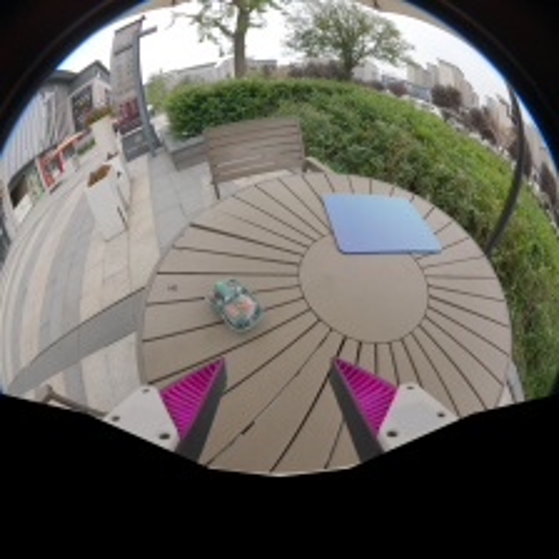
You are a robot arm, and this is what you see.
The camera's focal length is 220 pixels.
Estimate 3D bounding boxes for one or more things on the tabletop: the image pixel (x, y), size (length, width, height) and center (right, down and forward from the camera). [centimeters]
- green transparent plastic container: [235, 303]; [8.4, 5.6, 3.0]; [-6.6, 3.8, 31.5] cm

